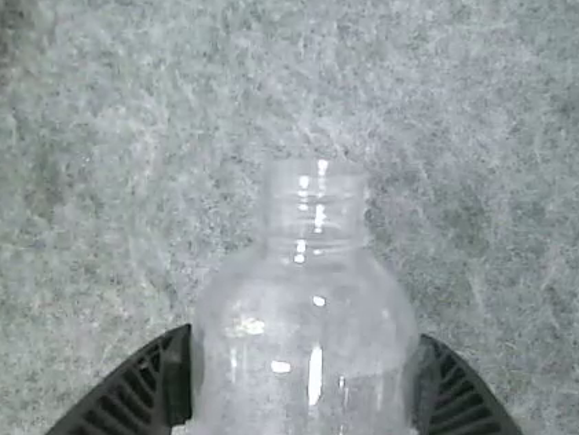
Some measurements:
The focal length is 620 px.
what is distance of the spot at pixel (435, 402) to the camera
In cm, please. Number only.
11.4
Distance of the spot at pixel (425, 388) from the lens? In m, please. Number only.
0.121
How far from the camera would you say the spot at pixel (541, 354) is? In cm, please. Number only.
17.2
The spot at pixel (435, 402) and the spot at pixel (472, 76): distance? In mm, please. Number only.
107
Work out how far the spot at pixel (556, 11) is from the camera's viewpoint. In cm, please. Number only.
18.8
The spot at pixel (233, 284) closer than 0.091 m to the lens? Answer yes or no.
no
